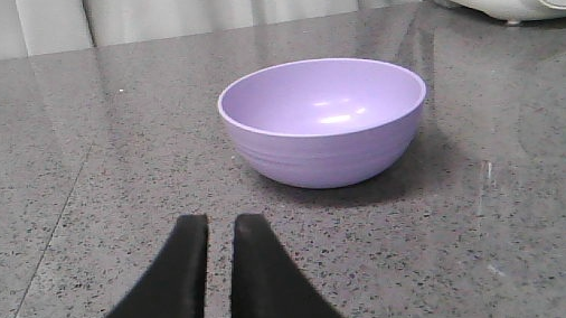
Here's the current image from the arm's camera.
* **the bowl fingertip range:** 302 mm.
